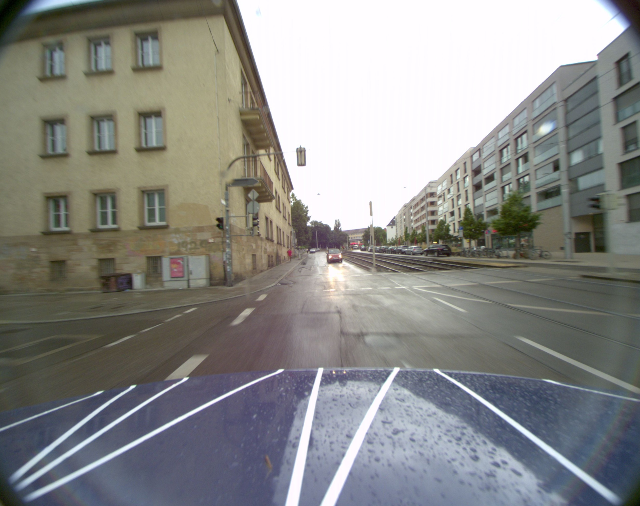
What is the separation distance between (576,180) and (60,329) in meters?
38.6

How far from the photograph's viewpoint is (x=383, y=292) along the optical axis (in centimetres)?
904

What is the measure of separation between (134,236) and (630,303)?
18013 mm

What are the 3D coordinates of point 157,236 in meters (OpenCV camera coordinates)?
(-7.69, -0.90, 10.56)

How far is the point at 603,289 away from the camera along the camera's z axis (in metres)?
7.78

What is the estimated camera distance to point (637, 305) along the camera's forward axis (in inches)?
234

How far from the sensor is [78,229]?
35.6ft

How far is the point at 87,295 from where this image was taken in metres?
10.3

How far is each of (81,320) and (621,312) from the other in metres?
13.7

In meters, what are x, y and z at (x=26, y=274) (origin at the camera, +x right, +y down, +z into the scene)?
(-14.45, 0.91, 11.02)

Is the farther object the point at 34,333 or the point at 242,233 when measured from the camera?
the point at 242,233

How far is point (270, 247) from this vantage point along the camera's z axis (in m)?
19.2

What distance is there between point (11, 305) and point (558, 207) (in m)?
42.5

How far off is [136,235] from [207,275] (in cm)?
409

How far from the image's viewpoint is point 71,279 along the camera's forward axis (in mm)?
10839

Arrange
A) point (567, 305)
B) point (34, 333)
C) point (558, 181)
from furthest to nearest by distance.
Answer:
point (558, 181) → point (567, 305) → point (34, 333)

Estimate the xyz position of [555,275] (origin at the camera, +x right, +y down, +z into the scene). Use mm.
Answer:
(12394, 1045, 11906)

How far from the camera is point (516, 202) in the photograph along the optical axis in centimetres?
2173

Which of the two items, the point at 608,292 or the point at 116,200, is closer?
the point at 608,292

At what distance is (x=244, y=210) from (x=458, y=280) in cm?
1179

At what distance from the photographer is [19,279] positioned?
11.0 metres

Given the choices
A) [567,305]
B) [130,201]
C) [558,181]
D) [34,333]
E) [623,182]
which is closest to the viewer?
[34,333]

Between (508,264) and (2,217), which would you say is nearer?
(2,217)
